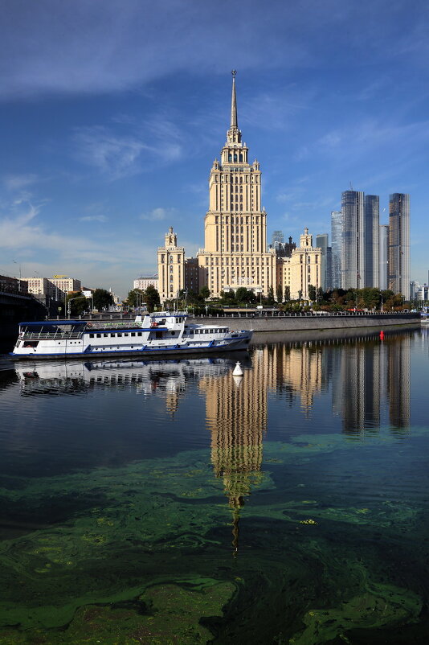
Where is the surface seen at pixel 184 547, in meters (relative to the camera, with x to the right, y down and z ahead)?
(-0.95, 7.05, 14.87)

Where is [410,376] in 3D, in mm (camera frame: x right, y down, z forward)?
(20525, 5666, 49469)

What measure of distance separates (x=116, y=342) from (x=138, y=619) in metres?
62.9

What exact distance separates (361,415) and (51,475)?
67.3 ft

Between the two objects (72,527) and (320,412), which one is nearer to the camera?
(72,527)

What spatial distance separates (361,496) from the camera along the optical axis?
1834 cm

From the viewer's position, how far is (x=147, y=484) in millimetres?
19906

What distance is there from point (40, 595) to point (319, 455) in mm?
14521

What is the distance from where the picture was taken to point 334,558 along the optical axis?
14219mm

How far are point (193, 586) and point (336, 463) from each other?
11.2 meters

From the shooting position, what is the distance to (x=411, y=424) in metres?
29.5

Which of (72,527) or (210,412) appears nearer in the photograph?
(72,527)

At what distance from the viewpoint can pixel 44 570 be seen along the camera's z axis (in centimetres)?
1361

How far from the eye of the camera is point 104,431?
28578mm

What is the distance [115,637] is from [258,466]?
1151cm

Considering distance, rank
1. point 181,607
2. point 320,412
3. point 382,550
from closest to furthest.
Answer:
1. point 181,607
2. point 382,550
3. point 320,412

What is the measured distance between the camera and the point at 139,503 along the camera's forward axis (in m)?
18.0

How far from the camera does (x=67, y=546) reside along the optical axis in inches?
584

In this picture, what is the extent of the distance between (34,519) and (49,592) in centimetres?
448

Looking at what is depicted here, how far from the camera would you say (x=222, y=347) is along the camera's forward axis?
7556cm

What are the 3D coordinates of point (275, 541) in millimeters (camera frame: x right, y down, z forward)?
(1954, 6962, 15055)

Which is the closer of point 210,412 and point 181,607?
point 181,607

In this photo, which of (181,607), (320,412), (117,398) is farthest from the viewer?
(117,398)
